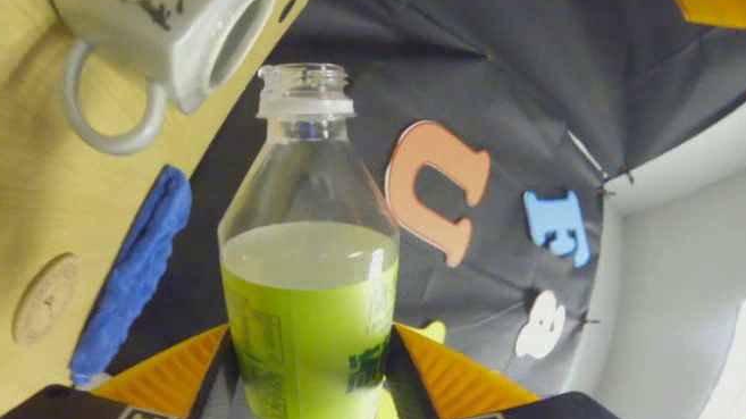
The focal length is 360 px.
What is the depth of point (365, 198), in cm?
11.8
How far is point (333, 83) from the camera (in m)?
0.122
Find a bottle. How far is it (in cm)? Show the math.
Location: (310, 228)
Opposite edges: (221, 265), (396, 265)
Size in pixels = 396 - 221 = 175 px
Actual size ≈ 5.6 cm
Depth = focal length · actual size / size in pixels = 360 · 5.6 / 175 = 11.5 cm
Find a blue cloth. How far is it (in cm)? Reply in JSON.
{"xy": [139, 268], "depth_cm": 45.2}
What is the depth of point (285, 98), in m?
0.119
